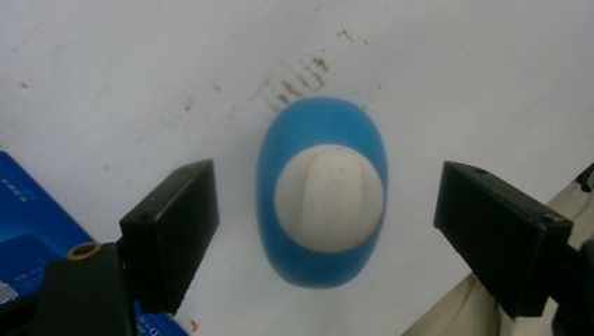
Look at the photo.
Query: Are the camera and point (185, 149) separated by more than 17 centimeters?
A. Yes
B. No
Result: A.
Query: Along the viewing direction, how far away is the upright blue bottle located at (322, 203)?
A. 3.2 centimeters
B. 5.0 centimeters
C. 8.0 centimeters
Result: C.
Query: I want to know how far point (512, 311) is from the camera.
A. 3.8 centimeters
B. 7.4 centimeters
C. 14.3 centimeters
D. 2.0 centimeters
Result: B.
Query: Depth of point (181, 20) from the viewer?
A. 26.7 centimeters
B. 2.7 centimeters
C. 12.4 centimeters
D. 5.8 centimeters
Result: A.
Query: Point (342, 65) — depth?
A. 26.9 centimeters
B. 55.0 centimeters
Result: A.
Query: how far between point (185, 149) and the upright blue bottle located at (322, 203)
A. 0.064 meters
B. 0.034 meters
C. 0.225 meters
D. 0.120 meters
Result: C.
